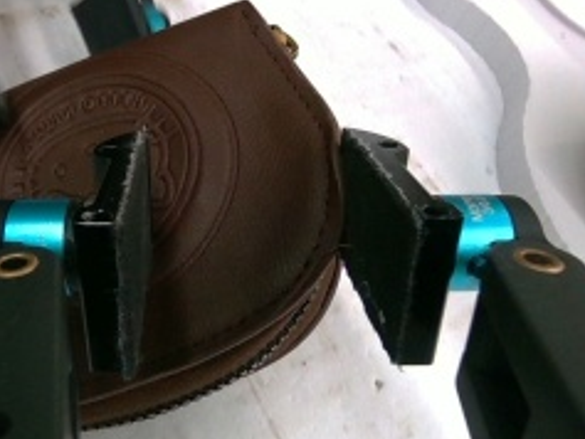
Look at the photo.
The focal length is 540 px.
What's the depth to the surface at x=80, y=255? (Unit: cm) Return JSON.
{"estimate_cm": 7.3}
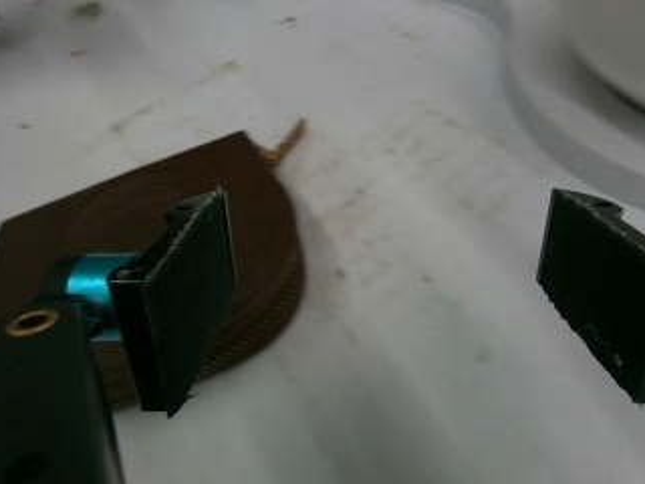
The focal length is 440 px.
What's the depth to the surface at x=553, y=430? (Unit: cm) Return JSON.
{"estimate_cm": 11.7}
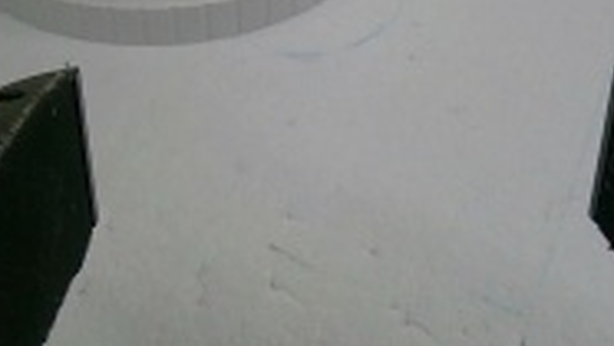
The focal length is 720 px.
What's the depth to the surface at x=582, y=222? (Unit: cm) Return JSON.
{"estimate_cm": 19.3}
